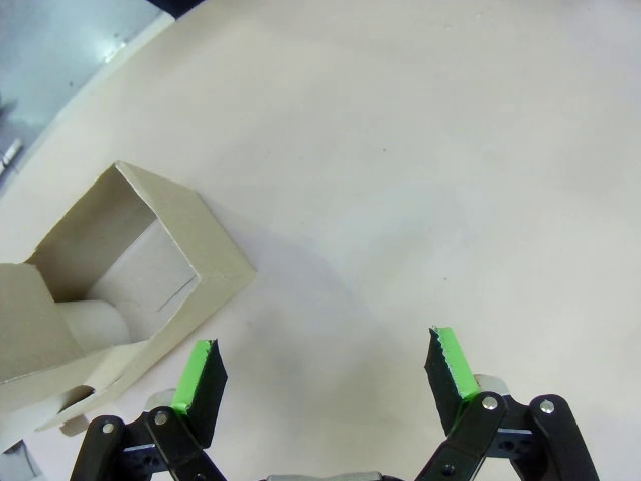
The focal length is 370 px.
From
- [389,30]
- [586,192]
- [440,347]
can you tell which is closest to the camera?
[440,347]

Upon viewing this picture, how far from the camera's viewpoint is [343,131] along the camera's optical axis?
0.25 meters

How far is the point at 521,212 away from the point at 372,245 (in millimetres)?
109

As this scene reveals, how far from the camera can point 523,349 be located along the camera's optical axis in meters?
0.22

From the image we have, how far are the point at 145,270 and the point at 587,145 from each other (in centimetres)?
35.8

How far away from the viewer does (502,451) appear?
8.1 centimetres

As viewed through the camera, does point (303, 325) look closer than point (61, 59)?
Yes

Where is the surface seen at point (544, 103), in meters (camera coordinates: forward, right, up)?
(0.231, 0.173, 0.106)

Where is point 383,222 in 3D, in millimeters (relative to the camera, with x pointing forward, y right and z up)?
(240, 42, 12)

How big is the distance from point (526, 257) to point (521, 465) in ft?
0.58

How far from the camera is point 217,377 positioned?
126 millimetres

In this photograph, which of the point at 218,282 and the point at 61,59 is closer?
the point at 218,282

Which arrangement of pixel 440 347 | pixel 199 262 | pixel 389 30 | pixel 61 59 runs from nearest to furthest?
pixel 440 347 → pixel 199 262 → pixel 389 30 → pixel 61 59

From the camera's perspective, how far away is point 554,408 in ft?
0.26

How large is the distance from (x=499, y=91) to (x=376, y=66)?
3.76 inches

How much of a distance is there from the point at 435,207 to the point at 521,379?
0.14 meters

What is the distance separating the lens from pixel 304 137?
253 millimetres

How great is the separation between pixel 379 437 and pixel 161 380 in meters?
0.17

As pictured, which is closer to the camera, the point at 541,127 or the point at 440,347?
the point at 440,347

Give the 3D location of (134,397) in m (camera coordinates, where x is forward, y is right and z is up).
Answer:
(0.253, -0.152, -0.128)

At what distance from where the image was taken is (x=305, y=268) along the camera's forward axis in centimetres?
24.5

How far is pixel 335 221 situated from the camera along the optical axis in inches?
9.64

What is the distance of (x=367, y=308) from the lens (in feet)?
0.78
